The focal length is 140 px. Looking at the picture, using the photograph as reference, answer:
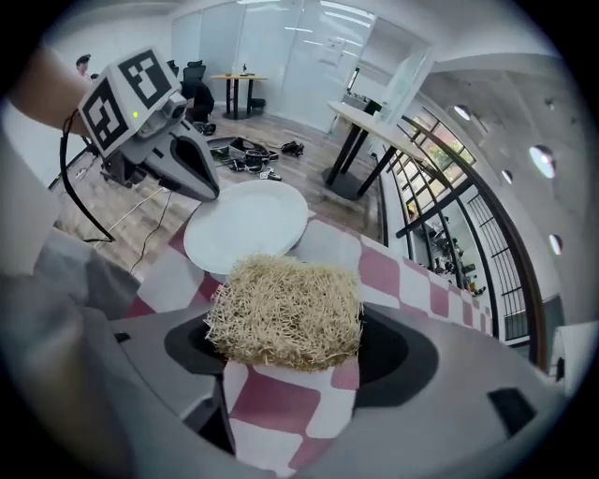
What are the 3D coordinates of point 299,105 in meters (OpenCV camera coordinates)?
(0.050, -2.466, 2.126)

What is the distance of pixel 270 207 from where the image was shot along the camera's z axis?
0.628 feet

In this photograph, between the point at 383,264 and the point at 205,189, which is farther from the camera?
the point at 383,264

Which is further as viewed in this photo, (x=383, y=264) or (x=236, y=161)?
(x=236, y=161)

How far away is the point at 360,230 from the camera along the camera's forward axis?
1.313 m

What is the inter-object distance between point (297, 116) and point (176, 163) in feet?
10.304

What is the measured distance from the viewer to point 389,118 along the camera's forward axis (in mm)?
1779

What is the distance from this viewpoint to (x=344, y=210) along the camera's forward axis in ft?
4.567

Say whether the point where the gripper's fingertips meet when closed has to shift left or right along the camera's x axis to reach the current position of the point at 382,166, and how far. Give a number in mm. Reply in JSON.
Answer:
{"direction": "right", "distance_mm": 859}

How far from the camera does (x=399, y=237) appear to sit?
124.6 centimetres

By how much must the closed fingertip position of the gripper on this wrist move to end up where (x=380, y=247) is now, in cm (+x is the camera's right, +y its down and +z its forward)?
(15.8, -3.1, 12.6)

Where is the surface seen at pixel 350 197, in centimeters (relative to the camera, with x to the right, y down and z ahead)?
(60.5, -41.6, 149.8)

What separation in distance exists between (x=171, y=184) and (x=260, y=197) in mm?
118

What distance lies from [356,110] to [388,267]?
5.416 feet

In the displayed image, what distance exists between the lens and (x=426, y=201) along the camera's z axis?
5.332 m

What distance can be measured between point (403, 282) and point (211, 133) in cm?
253.7

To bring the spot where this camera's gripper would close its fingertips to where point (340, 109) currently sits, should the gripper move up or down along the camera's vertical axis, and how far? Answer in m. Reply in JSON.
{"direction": "up", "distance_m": 1.000}

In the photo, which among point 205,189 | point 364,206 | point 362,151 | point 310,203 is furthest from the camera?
point 362,151

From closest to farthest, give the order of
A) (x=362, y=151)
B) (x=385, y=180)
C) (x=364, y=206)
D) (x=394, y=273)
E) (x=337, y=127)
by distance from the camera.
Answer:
1. (x=394, y=273)
2. (x=364, y=206)
3. (x=385, y=180)
4. (x=362, y=151)
5. (x=337, y=127)

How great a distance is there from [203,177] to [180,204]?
3.910ft

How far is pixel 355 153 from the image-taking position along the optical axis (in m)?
1.458

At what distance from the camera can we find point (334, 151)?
2.041 meters

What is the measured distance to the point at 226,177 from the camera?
127.5 centimetres

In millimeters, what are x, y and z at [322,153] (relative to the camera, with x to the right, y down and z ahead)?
(381, -1189, 1888)

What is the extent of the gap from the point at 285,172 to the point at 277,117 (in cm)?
191.4

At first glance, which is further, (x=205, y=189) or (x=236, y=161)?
(x=236, y=161)

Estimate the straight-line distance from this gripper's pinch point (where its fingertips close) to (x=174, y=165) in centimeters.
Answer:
19.0
